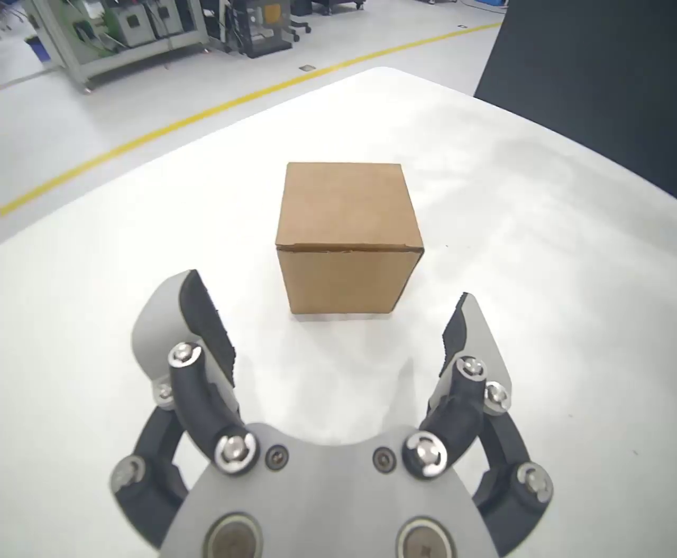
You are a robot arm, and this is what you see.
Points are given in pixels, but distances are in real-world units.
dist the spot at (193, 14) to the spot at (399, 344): 321 centimetres
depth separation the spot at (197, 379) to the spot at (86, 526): 5 centimetres
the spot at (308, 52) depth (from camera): 225 centimetres
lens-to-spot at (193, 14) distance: 198 centimetres
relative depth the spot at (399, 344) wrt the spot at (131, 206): -8 centimetres
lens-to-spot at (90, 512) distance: 13 centimetres
